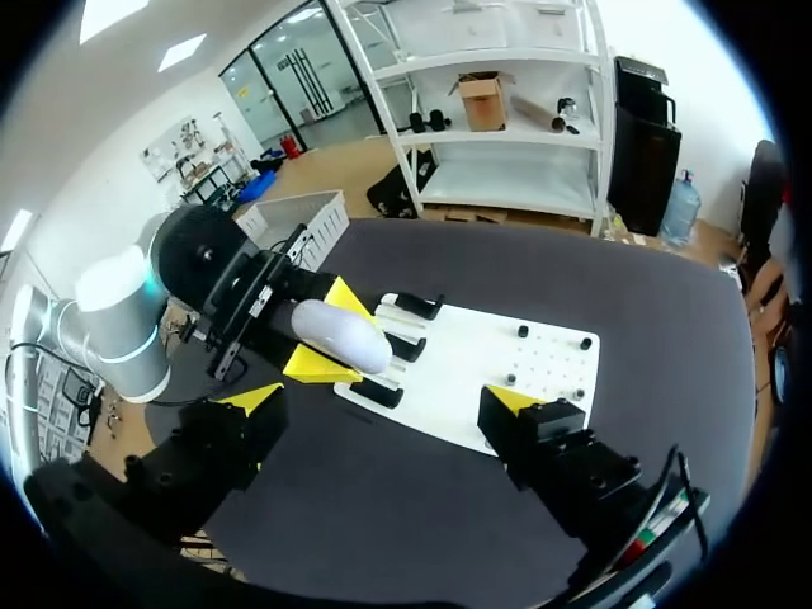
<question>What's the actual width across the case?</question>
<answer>0.025 meters</answer>
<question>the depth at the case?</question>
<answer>0.126 meters</answer>
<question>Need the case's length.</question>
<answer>0.058 meters</answer>
